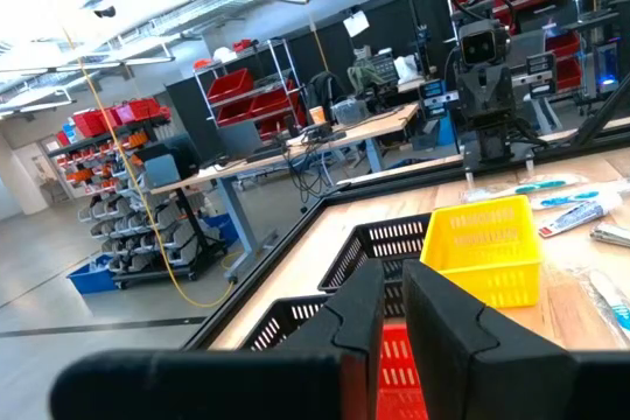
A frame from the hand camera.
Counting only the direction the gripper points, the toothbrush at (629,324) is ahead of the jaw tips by 6.0 inches.
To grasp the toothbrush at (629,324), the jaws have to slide right.
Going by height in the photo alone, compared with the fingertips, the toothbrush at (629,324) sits lower.
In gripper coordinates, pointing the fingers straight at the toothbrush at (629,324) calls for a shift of 8.0 inches to the right and 5.0 inches down.
